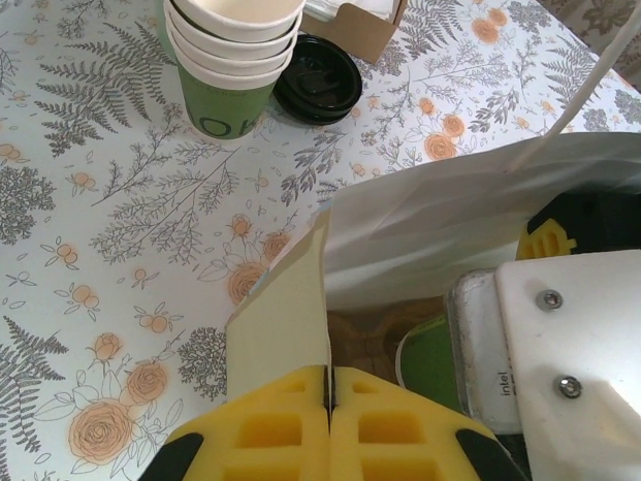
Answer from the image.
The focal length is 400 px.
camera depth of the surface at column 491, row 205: 174 mm.
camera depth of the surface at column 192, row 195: 351 mm.
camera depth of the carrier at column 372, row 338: 316 mm.
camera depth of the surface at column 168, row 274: 325 mm.
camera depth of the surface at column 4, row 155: 317 mm.
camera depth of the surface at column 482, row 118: 482 mm.
